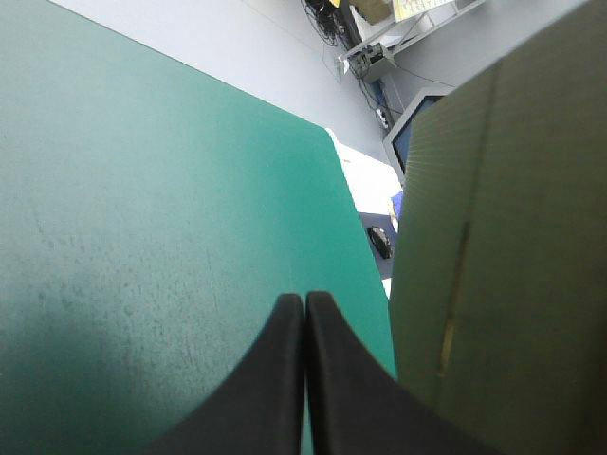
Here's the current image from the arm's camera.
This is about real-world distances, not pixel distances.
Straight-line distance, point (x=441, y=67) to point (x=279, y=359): 1.439 m.
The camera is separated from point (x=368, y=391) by 0.074 m.
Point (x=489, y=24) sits 1.324 m from the camera.
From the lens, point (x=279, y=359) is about 0.084 m away.
